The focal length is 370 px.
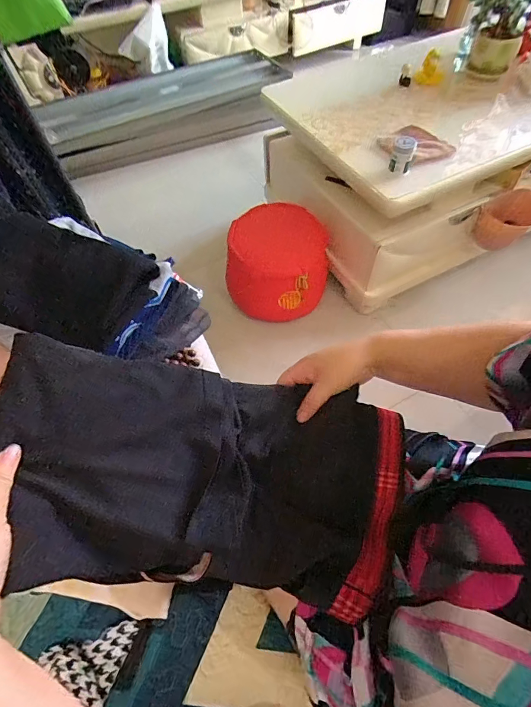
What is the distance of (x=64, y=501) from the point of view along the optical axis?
31.1 cm

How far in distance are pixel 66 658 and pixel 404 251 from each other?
1.140 meters

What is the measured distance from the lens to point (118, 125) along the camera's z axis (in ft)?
7.534

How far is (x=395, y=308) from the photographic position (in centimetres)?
129.0

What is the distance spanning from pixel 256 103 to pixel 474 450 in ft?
6.604

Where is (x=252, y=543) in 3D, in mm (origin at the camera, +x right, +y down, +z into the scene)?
(-13, 196, 380)

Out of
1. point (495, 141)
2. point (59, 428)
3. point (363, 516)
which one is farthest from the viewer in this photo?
point (495, 141)

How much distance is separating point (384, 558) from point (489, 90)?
1.396 m

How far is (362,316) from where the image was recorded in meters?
1.262

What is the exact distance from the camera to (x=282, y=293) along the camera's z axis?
1.120 meters

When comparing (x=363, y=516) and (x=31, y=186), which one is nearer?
(x=363, y=516)

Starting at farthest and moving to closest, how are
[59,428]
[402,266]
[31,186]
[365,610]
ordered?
1. [402,266]
2. [31,186]
3. [365,610]
4. [59,428]

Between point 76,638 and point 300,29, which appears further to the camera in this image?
point 300,29

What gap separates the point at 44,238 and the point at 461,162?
1.456 metres

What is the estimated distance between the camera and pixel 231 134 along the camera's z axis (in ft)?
6.899

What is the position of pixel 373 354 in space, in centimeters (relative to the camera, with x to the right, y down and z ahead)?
(13.5, 0.2, 46.0)

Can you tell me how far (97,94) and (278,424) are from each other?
2532 mm

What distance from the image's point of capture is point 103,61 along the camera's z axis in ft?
6.489

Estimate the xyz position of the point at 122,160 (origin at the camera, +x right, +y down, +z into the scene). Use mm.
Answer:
(-750, -1015, 1940)

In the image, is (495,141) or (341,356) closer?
(341,356)

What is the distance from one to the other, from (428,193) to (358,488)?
0.777 meters

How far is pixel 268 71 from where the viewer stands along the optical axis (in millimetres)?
2067

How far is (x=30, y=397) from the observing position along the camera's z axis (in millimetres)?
319
